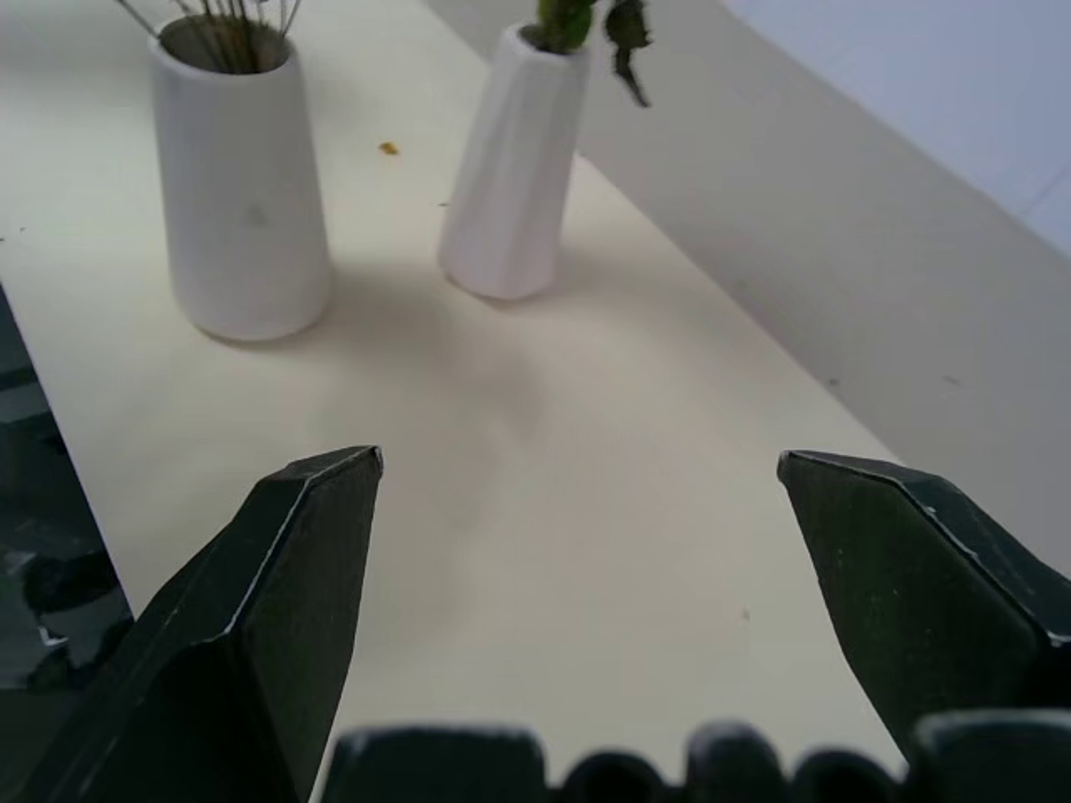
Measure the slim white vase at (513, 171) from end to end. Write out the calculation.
Actual size: about 14.6 cm
Opposite edges: (489, 296), (538, 48)
Size in the image = sqrt((538 - 489)^2 + (296 - 48)^2) = 253 px
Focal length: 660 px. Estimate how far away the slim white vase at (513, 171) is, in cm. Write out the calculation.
Depth = focal length * actual size / size in the image = 660 * 14.6 / 253 = 38.1 cm
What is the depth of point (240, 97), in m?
0.261
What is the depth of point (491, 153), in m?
0.351
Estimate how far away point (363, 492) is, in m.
0.097
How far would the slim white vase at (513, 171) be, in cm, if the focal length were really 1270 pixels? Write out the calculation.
Depth = focal length * actual size / size in the image = 1270 * 14.6 / 253 = 73.3 cm
